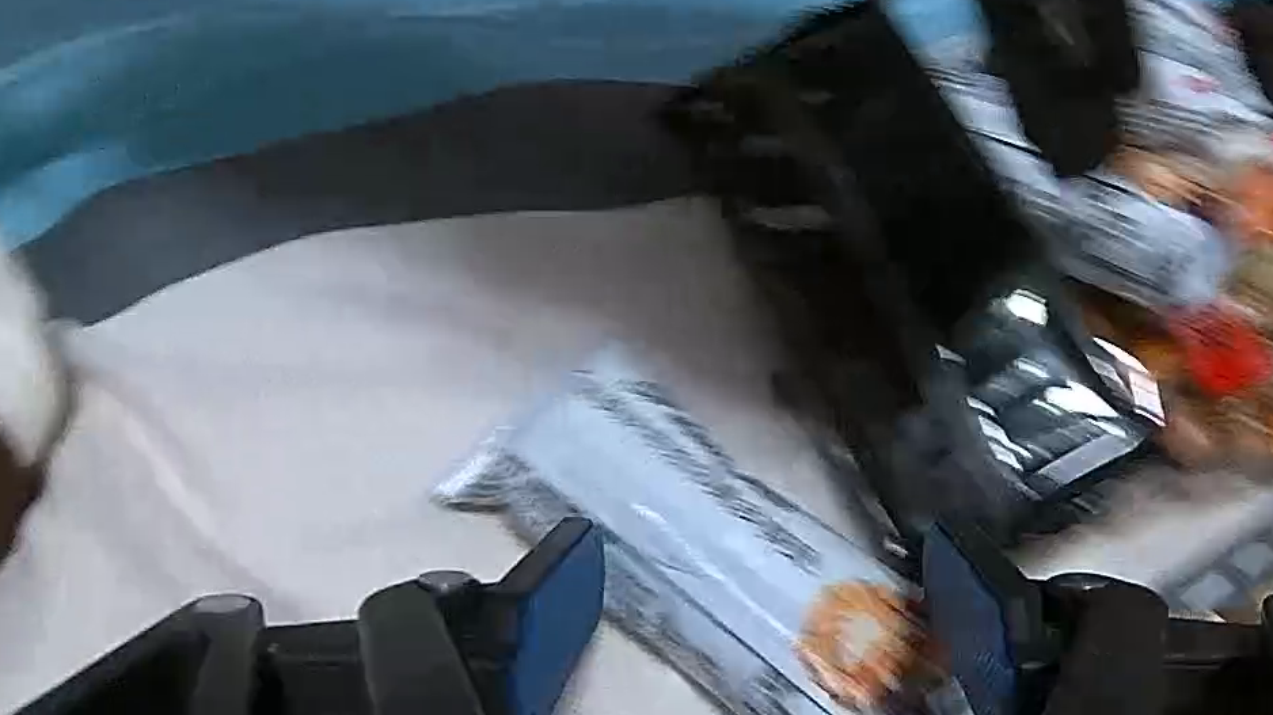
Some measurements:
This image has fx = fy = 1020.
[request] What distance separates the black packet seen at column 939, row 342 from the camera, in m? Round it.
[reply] It's 0.19 meters away.
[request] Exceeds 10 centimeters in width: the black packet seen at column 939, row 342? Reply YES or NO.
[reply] NO
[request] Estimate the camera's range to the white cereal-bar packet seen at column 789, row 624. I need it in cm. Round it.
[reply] Looks like 16 centimeters.
